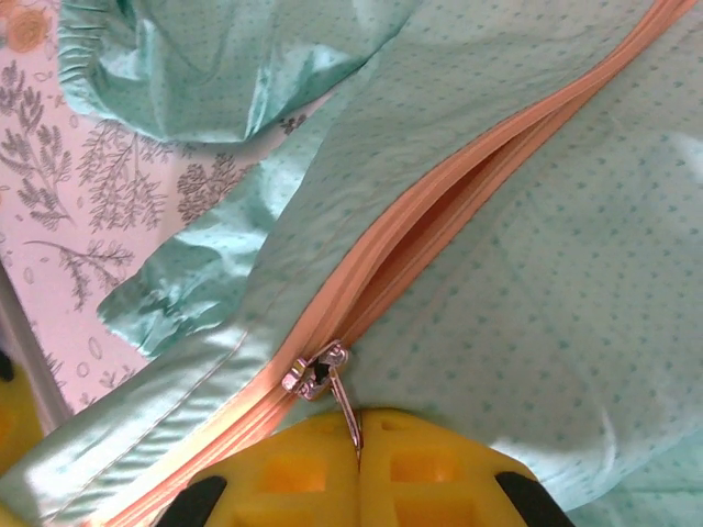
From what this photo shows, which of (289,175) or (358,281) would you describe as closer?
(358,281)

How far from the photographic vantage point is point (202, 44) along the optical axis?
0.210m

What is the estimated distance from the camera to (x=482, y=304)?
84 millimetres

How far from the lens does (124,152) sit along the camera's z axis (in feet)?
0.722

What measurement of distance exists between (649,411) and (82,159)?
0.259 m

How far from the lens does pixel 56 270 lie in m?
0.213

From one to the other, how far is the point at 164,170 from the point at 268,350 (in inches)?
6.89

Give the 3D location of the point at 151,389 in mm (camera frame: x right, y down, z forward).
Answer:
(-37, 23, 77)

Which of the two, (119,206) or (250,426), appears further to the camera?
(119,206)

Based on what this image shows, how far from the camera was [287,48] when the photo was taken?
0.641ft

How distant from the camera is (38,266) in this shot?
0.216m

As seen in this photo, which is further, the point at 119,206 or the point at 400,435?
the point at 119,206

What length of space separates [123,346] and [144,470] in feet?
0.447

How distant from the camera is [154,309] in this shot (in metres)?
0.175

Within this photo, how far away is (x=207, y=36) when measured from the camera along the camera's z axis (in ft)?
0.692

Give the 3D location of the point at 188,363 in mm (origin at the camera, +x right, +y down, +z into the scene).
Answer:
(-30, 18, 76)

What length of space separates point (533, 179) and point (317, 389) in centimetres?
6.6
